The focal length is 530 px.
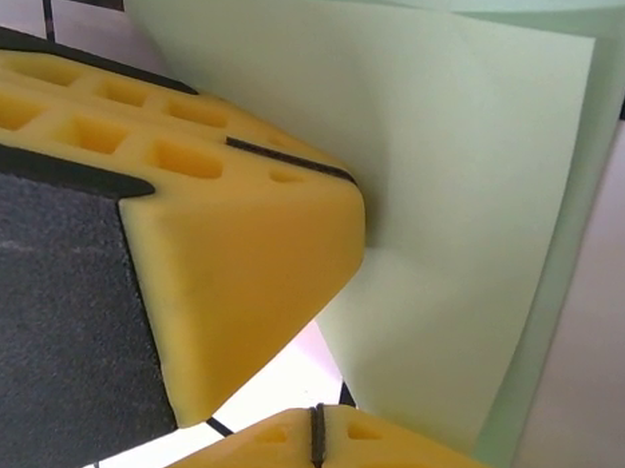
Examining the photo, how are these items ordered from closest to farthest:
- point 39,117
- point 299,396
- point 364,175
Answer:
1. point 39,117
2. point 364,175
3. point 299,396

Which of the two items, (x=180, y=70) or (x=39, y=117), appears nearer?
(x=39, y=117)

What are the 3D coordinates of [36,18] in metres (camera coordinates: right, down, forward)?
(-0.070, -0.055, 0.133)

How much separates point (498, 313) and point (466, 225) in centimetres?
1.5

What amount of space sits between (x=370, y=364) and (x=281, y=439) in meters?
0.027

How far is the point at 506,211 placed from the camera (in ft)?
0.249

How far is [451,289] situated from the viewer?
8.5 cm

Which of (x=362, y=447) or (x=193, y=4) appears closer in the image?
(x=362, y=447)

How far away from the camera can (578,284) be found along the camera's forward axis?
73 millimetres

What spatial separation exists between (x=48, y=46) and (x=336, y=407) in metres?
0.080

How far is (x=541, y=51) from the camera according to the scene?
0.067 m

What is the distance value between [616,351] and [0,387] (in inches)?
3.15

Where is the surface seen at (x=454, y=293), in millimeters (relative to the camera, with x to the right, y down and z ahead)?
(23, 10, 85)

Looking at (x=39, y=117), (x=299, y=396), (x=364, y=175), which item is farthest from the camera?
(x=299, y=396)

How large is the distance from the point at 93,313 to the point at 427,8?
59 millimetres

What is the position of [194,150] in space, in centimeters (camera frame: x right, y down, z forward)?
(-1.6, -1.2, 7.3)

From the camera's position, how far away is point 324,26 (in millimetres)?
84

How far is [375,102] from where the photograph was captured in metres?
0.083

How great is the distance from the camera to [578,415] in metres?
0.078

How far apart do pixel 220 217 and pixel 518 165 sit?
0.136 feet

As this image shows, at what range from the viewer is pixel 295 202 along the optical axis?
7.1cm

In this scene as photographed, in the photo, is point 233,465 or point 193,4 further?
point 193,4

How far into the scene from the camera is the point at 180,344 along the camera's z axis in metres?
0.064
